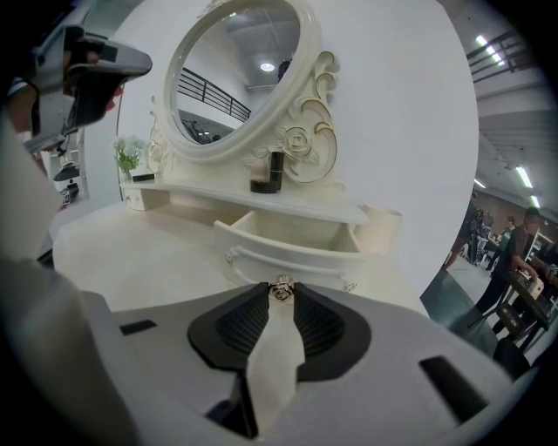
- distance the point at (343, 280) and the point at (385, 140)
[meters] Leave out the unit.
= 0.304
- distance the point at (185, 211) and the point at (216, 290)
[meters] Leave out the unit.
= 0.295
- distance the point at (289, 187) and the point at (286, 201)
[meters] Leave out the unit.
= 0.113
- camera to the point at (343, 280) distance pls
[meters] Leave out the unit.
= 0.115
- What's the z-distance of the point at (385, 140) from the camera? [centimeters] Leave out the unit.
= 21.4
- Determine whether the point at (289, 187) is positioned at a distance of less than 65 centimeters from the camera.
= yes
